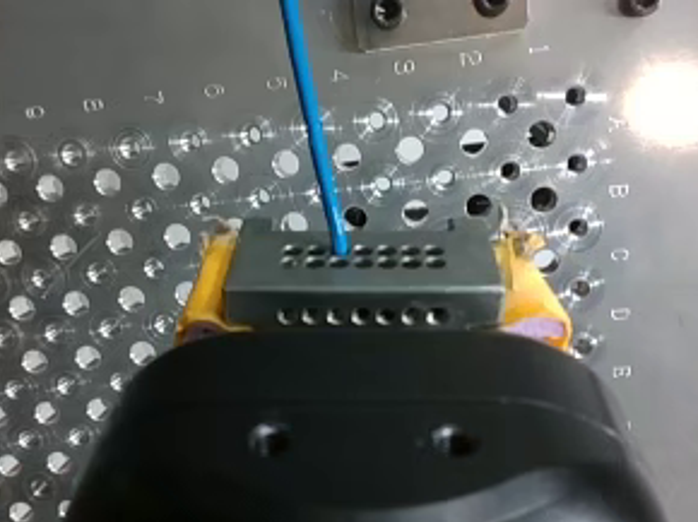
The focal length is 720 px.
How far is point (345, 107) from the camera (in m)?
0.227
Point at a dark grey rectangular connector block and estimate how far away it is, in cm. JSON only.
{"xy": [417, 277], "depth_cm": 11.2}
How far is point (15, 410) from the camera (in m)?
0.267
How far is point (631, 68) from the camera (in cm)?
21.7
